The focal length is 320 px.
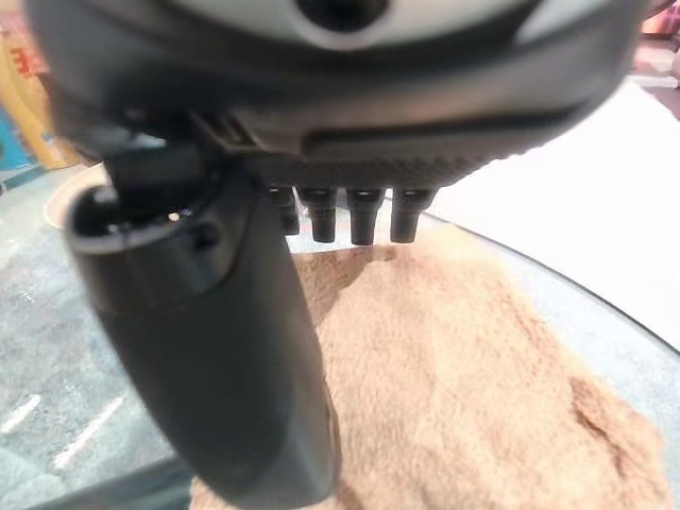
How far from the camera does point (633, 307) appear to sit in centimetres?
21.3

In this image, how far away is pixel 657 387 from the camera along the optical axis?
171 millimetres

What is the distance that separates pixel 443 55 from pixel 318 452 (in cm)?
9.7

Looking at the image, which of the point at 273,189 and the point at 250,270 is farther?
the point at 273,189

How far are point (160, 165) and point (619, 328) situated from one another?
0.859 feet

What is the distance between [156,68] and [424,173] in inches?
2.19

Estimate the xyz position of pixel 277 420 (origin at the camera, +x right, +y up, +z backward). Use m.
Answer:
(-0.014, -0.036, -0.074)

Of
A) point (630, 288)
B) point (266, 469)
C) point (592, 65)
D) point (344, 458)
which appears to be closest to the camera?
point (592, 65)

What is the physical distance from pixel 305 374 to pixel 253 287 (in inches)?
1.24

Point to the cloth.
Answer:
[456, 393]

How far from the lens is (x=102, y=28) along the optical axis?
0.043 metres

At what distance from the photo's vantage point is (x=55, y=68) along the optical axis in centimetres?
4.8

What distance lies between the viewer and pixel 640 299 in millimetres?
219

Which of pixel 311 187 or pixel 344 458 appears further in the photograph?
pixel 344 458

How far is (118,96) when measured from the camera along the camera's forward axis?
0.164ft

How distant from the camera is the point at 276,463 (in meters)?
0.078

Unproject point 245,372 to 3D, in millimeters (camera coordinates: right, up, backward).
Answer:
(-19, -22, -65)

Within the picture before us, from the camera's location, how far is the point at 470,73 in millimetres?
48
